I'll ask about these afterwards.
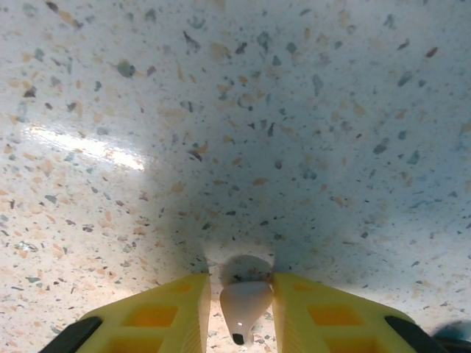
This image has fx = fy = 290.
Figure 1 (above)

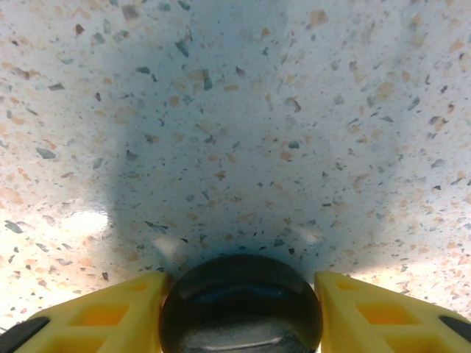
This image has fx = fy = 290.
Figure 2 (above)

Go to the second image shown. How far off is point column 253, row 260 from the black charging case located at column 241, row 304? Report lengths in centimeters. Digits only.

1.3

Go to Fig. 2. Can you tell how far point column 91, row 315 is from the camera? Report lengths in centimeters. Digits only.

7.1

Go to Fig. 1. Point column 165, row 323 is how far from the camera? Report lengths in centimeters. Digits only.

7.1

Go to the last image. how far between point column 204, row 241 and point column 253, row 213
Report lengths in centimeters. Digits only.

1.8

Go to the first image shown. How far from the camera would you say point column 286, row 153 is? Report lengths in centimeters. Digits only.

7.2

